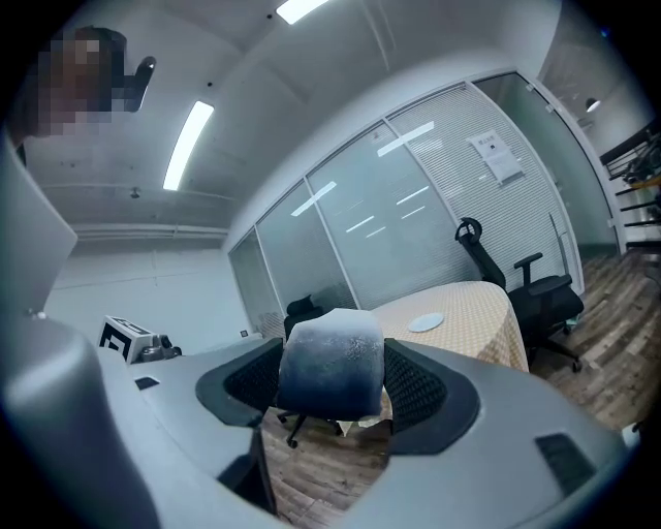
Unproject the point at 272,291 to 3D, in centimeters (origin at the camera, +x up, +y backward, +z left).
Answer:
(-38.8, -211.0, 84.0)

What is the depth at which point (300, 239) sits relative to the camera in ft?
5.921

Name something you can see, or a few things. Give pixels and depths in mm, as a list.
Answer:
- small pale bluish-white block (331,367): 81 mm
- plate (423,323): 570 mm

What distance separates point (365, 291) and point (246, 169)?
8.829 ft

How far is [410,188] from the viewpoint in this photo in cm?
119.6

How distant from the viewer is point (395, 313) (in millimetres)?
898

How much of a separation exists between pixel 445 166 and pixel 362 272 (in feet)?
3.972

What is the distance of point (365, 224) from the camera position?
4.676 ft

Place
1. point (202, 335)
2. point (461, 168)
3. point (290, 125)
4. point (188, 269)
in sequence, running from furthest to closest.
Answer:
point (188, 269) > point (202, 335) > point (290, 125) > point (461, 168)

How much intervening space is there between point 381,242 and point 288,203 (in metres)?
1.250

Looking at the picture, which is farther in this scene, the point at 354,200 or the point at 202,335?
the point at 202,335

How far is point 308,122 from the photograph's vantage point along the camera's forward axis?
5.280ft

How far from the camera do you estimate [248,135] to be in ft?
6.294

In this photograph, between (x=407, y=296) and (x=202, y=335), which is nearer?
(x=407, y=296)

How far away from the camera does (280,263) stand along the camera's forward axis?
1990mm

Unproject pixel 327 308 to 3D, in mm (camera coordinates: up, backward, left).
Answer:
(-485, -1683, 42)

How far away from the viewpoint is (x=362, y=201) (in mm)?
1423

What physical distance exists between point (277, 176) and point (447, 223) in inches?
81.83
